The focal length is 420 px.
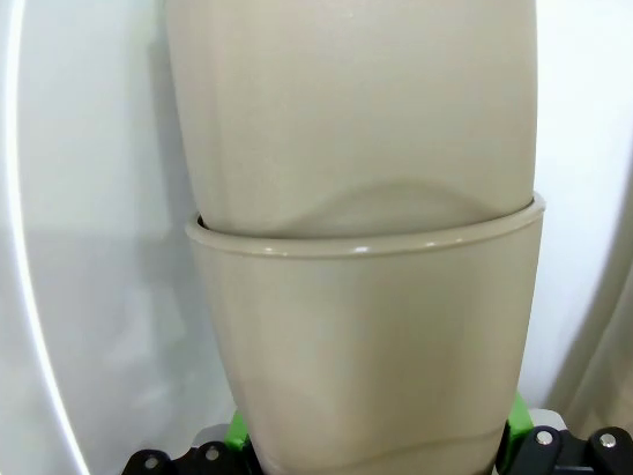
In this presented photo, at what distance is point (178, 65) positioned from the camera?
0.067 m

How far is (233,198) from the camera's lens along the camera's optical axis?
0.216ft

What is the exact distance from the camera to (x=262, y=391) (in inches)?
3.01

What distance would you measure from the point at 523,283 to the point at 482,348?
1.4 centimetres

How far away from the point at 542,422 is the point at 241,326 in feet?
0.269

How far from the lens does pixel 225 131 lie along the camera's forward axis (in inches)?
2.45

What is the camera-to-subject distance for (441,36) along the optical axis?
0.172 feet

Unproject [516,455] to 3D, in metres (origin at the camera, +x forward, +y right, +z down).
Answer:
(0.080, 0.046, 0.050)

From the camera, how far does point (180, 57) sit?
6.5cm

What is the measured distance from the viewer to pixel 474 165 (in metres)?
0.060

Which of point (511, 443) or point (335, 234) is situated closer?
point (335, 234)

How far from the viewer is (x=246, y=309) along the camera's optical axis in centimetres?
7.0

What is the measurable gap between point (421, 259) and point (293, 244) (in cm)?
1.9

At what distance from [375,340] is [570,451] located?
0.066 metres

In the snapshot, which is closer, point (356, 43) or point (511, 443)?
point (356, 43)

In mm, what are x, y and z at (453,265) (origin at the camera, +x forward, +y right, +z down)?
(61, 21, 4)

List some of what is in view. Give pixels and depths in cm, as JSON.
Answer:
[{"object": "nested tan cups", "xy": [365, 353], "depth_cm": 6.5}]
